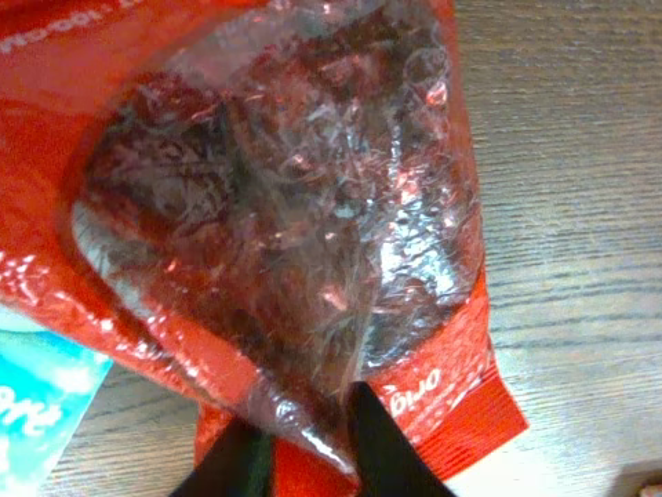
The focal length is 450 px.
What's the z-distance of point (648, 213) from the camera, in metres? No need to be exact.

Its depth is about 0.15 metres.

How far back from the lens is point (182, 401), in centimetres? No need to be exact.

Around 14 centimetres.

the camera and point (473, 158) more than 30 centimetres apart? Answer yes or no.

No

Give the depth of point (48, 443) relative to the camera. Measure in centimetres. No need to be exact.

Around 10 centimetres.

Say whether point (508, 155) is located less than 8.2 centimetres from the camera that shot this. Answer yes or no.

No

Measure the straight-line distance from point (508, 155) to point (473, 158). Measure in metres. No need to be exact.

Just about 0.01 metres.

